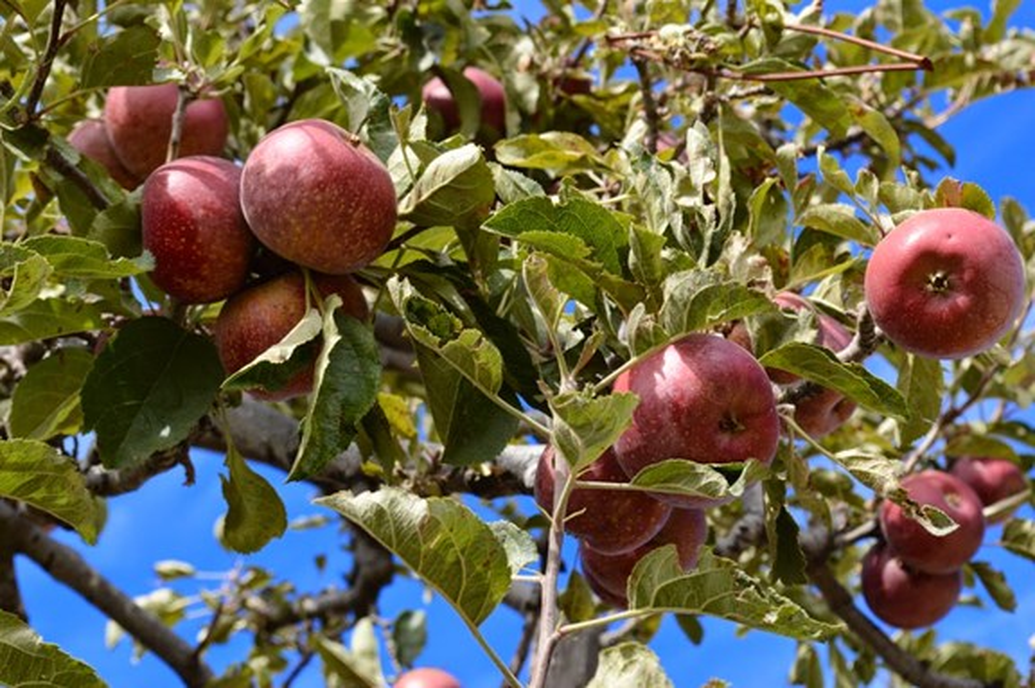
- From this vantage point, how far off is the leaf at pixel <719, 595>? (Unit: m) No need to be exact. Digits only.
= 0.86
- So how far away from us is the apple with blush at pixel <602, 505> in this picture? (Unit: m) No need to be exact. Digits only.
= 0.98
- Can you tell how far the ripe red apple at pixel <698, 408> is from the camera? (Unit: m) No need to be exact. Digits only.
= 0.92
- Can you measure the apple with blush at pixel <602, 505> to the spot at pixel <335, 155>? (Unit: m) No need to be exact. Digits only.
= 0.21
